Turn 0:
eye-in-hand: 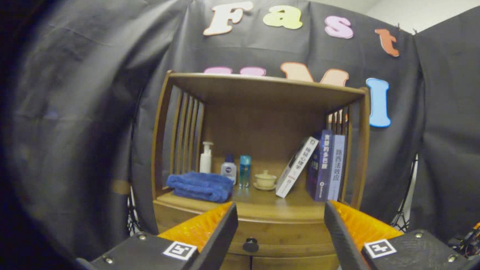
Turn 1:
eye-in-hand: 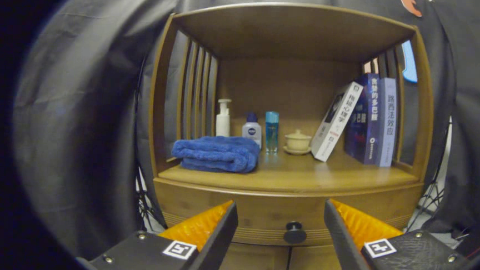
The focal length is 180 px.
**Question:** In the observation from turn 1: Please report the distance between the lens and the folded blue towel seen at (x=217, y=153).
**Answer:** Around 35.4 centimetres

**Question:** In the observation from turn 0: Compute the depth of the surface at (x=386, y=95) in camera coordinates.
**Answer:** Around 76.0 centimetres

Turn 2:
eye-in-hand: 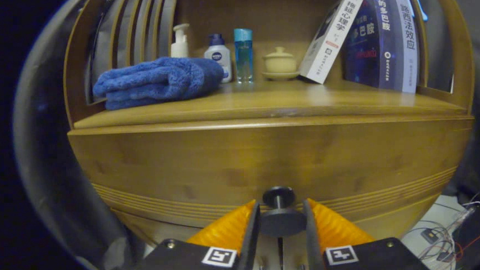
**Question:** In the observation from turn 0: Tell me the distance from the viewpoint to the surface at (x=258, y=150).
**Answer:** Around 74.7 centimetres

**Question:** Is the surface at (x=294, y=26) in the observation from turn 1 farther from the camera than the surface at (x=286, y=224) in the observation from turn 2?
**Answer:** Yes

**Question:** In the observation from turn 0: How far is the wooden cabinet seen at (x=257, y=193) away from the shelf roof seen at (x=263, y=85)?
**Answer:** Around 40.4 centimetres

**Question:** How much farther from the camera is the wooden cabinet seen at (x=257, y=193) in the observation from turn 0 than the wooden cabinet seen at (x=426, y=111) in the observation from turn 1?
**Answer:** 38.1 centimetres

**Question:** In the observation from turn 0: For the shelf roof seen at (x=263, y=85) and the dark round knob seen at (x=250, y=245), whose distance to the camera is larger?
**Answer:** The shelf roof

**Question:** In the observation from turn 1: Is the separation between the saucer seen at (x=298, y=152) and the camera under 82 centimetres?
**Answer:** Yes

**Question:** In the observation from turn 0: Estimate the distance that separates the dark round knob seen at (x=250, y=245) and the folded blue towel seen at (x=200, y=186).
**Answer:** Around 22.3 centimetres

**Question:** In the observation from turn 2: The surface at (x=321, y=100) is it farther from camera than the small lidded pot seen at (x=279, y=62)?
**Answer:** No

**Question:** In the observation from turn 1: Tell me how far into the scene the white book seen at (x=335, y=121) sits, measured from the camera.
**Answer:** Around 41.3 centimetres

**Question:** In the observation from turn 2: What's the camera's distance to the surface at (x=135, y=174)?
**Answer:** Around 16.2 centimetres

